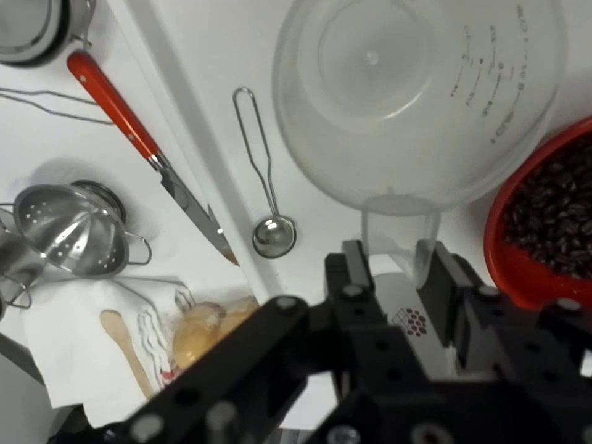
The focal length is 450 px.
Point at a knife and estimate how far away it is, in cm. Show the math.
Location: (115, 104)
Edges: (72, 53), (231, 262)
Apparent span = √((231 - 72)² + (262 - 53)²) = 263 px
Physical span ≈ 20.4 cm
Depth = focal length × physical span / apparent span = 450 × 20.4 / 263 = 34.9 cm
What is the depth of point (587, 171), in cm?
28.2
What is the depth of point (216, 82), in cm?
31.6
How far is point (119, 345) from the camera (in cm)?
46.9
